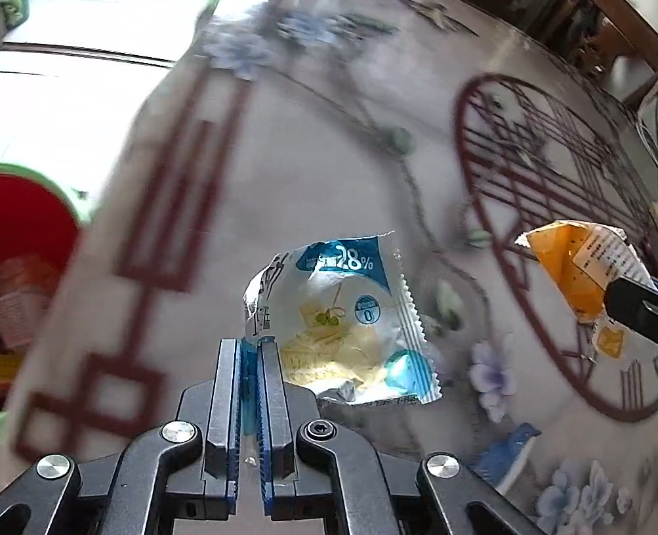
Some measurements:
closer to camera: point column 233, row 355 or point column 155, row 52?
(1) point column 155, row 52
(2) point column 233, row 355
(2)
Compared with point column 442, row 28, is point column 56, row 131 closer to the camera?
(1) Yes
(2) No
(2)
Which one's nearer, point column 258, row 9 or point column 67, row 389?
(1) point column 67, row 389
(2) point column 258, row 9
(1)
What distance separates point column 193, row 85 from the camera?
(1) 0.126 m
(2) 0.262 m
(2)
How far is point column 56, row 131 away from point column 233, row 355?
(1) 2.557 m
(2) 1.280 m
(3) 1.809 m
(2)
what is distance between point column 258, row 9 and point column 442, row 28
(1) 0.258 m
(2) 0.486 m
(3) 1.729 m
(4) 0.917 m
(1)
